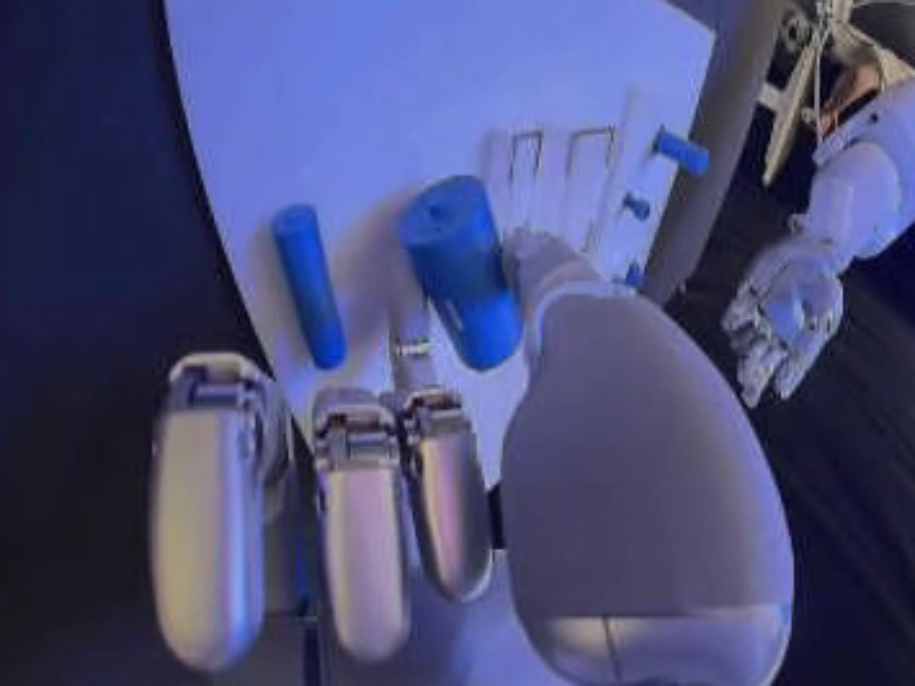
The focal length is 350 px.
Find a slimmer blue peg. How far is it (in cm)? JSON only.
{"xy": [308, 284], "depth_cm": 9.6}
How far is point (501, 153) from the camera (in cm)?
14.6
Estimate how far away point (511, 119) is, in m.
0.141
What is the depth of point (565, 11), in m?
0.127
